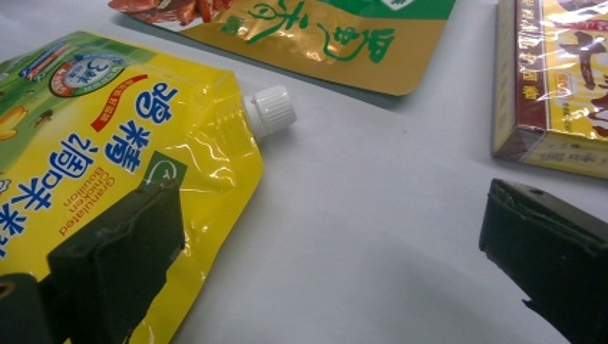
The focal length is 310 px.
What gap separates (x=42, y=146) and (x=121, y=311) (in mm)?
128

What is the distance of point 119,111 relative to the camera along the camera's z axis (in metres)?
0.153

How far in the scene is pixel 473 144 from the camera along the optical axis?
0.150 m

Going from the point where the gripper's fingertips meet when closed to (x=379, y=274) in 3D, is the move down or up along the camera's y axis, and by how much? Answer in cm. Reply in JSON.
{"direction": "down", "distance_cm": 3.5}

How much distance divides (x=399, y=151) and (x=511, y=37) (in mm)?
80

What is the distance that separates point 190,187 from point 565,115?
15.9 centimetres

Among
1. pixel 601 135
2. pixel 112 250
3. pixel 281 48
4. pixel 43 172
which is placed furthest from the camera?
pixel 281 48

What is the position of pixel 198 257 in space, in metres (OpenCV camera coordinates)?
(-0.042, 0.034, 0.124)

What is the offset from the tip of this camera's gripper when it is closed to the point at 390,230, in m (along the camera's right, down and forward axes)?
(0.029, 0.019, 0.023)

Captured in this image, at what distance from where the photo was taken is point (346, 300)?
0.124 meters

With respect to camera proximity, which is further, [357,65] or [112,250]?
[357,65]

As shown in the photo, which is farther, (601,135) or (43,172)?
(43,172)

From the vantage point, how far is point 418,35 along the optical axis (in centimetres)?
17.4

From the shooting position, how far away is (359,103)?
168 mm

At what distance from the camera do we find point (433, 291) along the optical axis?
0.398 feet

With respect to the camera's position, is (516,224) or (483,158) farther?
(483,158)

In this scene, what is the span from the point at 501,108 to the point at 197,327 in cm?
16.7

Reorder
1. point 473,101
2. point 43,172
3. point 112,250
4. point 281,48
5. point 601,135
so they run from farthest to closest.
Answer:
1. point 281,48
2. point 473,101
3. point 43,172
4. point 601,135
5. point 112,250

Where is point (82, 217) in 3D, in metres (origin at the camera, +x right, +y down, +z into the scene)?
(-0.095, 0.020, 0.133)

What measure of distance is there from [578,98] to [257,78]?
155mm

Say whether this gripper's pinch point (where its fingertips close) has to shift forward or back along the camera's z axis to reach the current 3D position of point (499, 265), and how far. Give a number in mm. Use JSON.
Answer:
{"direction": "back", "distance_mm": 30}

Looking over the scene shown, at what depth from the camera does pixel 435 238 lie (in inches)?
5.16

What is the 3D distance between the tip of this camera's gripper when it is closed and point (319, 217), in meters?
0.032

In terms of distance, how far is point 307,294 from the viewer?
12.7 cm

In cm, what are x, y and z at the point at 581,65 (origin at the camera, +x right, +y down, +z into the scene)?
(12.2, -4.7, 13.6)

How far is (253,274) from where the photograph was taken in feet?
0.438

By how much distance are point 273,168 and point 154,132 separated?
0.059 m
